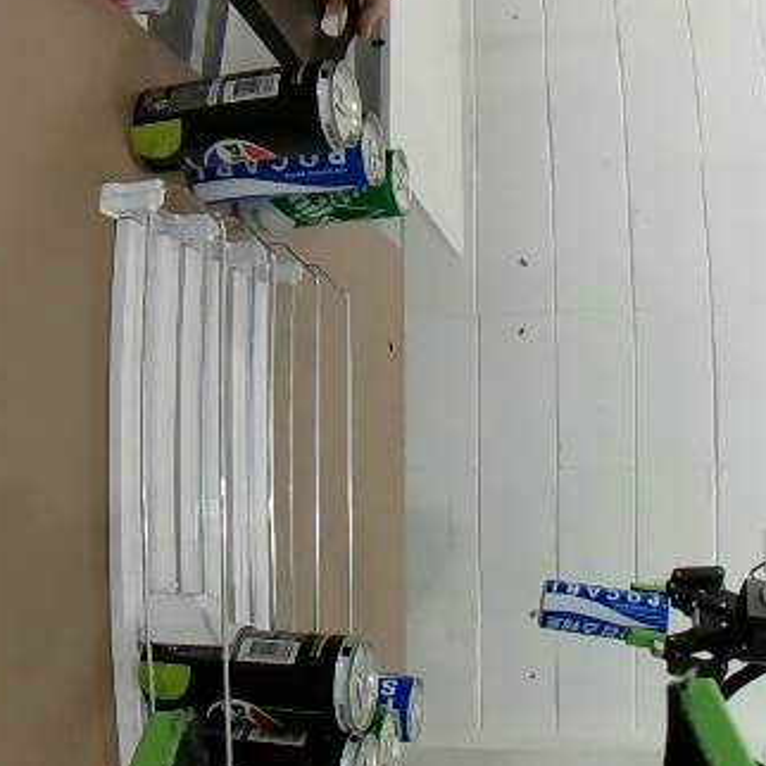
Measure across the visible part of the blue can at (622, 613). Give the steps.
Physical size ≈ 13.2 cm
Edges: (540, 603), (670, 620)
Size in the image = √((670 - 540)² + (620 - 603)²) = 131 px
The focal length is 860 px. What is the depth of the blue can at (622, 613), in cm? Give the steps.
Distance = focal length × physical size / size in the image = 860 × 13.2 / 131 = 86.7 cm
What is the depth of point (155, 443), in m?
0.520
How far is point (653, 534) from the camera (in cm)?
210.4
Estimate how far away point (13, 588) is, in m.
0.388
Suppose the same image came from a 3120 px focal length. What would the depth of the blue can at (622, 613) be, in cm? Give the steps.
Distance = focal length × physical size / size in the image = 3120 × 13.2 / 131 = 314.4 cm
